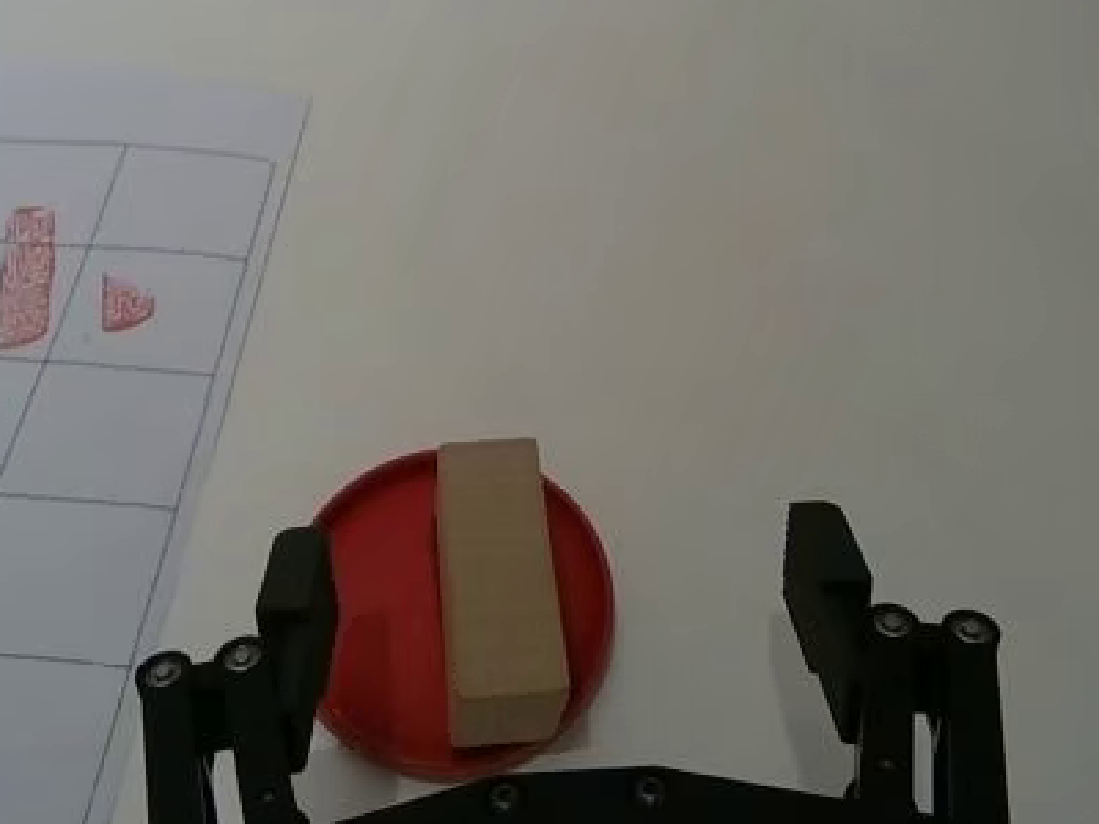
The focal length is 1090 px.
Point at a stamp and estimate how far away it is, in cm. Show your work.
Position in the image: (490, 591)
Edge pixels: (492, 439), (512, 744)
Size in pixels = √((512 − 492)² + (744 − 439)²) = 306 px
Actual size ≈ 5.4 cm
Depth = focal length × actual size / size in pixels = 1090 × 5.4 / 306 = 19.2 cm
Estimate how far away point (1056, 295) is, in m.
0.286
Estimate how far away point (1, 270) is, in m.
0.267
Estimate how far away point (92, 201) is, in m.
0.281
